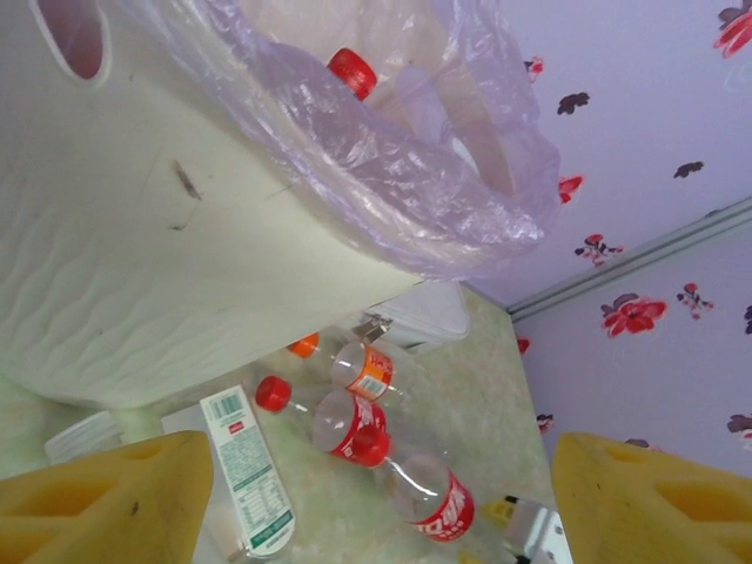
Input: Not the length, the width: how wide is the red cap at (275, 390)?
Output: Roughly 29 mm.
